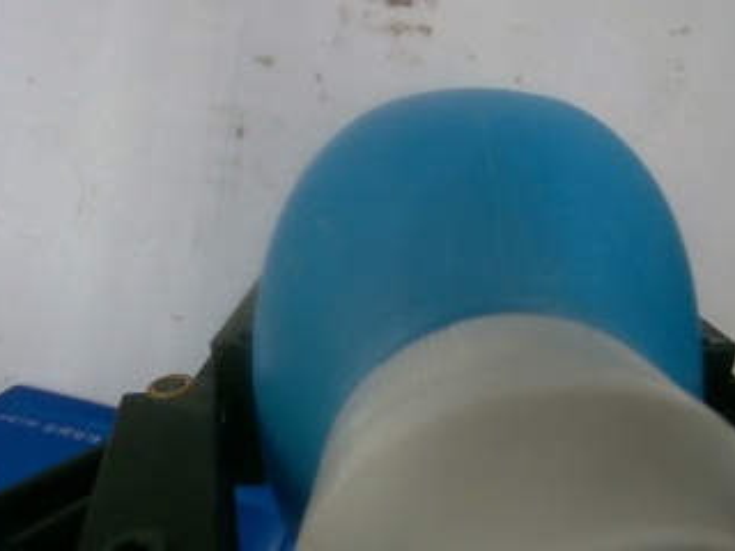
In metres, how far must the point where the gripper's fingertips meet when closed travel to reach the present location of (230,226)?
0.15

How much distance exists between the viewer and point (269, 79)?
0.703 feet

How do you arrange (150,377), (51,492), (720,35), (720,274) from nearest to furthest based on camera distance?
(51,492), (720,35), (720,274), (150,377)

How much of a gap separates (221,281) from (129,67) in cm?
9.9

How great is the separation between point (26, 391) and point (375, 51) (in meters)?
0.24

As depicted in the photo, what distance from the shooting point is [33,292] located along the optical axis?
0.25m

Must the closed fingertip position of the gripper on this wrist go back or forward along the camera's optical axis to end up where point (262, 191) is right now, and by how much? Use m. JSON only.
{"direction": "forward", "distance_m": 0.115}

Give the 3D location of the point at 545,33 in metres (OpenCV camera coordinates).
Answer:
(0.074, -0.101, 0.202)

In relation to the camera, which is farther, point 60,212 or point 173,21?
point 60,212

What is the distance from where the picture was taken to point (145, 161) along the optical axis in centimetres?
22.7

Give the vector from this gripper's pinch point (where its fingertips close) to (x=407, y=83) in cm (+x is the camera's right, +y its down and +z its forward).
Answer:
(0.0, -8.9, 9.8)

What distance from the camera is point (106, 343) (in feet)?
0.83

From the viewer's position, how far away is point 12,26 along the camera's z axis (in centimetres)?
21.6

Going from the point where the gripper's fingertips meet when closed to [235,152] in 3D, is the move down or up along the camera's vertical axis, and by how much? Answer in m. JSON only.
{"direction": "up", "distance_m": 0.062}

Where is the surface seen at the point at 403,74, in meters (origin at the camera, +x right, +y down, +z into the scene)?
(0.015, -0.085, 0.210)

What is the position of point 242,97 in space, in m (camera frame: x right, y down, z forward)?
(-0.053, -0.076, 0.217)

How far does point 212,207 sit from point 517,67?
14.7cm

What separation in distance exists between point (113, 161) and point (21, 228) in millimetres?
56

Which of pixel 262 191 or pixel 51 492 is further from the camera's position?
pixel 262 191

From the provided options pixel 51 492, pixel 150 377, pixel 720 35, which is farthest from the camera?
pixel 150 377

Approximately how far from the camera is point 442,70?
0.21 metres

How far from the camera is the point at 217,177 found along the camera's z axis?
227 mm

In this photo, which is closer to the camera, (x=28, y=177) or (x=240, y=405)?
(x=240, y=405)

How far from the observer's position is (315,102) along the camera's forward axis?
0.21 meters

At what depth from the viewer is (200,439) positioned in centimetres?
7.5

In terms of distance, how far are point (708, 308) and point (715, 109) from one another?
0.302 ft

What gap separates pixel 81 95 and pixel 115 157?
2.8 cm
